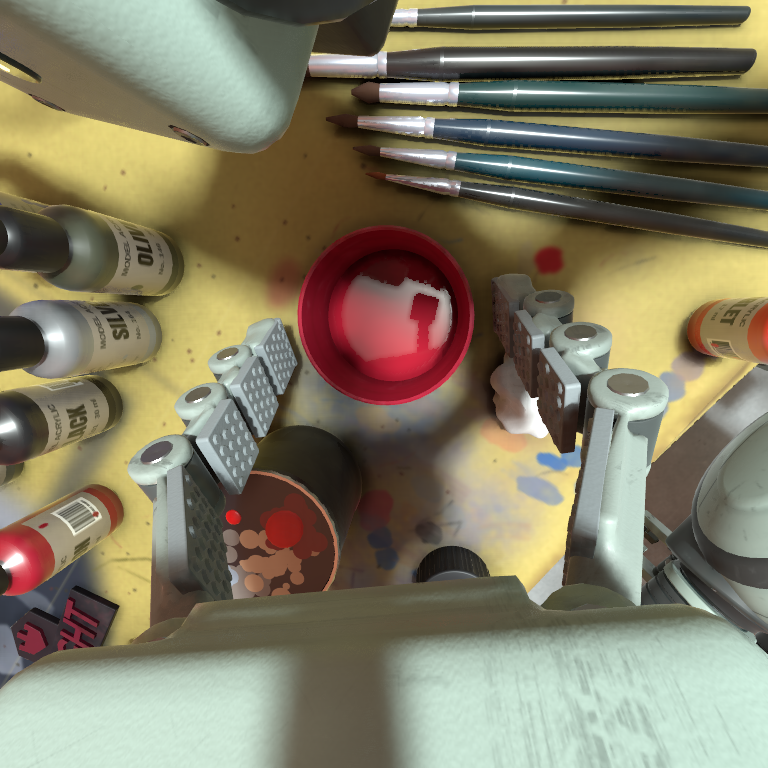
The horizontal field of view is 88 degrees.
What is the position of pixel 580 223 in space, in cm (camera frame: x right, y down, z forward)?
(8.5, -6.9, 17.0)

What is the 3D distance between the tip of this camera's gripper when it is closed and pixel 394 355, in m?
0.033

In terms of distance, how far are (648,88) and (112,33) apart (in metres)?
0.193

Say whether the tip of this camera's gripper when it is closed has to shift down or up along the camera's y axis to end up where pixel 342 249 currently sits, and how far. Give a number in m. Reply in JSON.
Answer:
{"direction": "up", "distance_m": 0.033}

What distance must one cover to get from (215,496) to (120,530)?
16.2cm

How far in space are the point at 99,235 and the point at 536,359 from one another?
0.155m

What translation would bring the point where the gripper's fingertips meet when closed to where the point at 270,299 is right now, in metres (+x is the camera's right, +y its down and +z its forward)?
(-0.056, -0.023, 0.040)

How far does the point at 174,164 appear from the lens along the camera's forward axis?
18.2 centimetres

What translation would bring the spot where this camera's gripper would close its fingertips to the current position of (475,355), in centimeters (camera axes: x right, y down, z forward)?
(4.2, 0.4, 3.6)

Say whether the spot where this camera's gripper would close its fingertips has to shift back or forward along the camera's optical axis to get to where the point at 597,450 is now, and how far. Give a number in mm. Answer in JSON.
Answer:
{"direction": "back", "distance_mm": 76}

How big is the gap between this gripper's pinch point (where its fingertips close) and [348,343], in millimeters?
38

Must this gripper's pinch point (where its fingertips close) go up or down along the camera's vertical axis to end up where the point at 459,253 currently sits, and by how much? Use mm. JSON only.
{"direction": "up", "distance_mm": 42}

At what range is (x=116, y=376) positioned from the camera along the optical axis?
20.4 centimetres

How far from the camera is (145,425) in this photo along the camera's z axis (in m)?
0.208

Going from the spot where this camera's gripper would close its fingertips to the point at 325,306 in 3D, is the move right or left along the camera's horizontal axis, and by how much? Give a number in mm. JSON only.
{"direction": "left", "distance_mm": 27}

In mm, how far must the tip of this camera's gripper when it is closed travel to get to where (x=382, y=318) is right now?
33

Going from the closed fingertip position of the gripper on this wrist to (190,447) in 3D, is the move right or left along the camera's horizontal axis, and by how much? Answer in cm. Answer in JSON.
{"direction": "left", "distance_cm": 5.0}

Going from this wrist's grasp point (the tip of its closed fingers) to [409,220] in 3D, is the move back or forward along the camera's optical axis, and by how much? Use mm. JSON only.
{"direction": "forward", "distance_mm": 28}

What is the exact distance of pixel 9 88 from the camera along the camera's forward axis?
0.183 m

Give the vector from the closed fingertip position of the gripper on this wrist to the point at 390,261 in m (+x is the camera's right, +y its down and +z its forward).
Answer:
(0.002, -0.037, 0.025)
